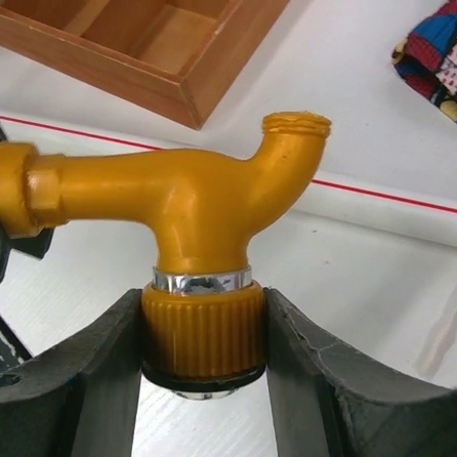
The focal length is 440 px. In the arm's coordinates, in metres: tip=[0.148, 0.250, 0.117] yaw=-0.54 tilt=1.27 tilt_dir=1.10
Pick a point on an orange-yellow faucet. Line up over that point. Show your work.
Orange-yellow faucet: at (205, 197)
Going straight down, the gripper lands at: (203, 297)
Error right in the picture ≈ 0.010 m
Error up in the picture ≈ 0.016 m
Picture right, in the arm's axes = (cos(yaw), sin(yaw)) = (cos(-0.54), sin(-0.54)) = (0.858, -0.514)
Picture up, in the arm's axes = (-sin(yaw), cos(yaw)) = (0.514, 0.858)
Move = error right × picture right + error up × picture up = 0.010 × (0.858, -0.514) + 0.016 × (0.514, 0.858) = (0.017, 0.009) m
Target = tip + move = (0.148, 0.250) + (0.017, 0.009) = (0.165, 0.259) m
Distance to move = √(0.017² + 0.009²) = 0.019 m
Lined up before moving (within 0.02 m)? 0.019 < 0.02, so yes
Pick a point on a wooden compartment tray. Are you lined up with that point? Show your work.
Wooden compartment tray: at (160, 51)
Going straight down, the gripper lands at: (203, 297)
Error right in the picture ≈ -0.059 m
Error up in the picture ≈ 0.219 m
Picture right, in the arm's axes = (cos(yaw), sin(yaw)) = (cos(-0.54), sin(-0.54)) = (0.858, -0.514)
Picture up, in the arm's axes = (-sin(yaw), cos(yaw)) = (0.514, 0.858)
Move = error right × picture right + error up × picture up = -0.059 × (0.858, -0.514) + 0.219 × (0.514, 0.858) = (0.062, 0.218) m
Target = tip + move = (0.148, 0.250) + (0.062, 0.218) = (0.210, 0.468) m
Distance to move = √(0.062² + 0.218²) = 0.227 m
Lined up (within 0.02 m)? 0.227 ≥ 0.02, so no
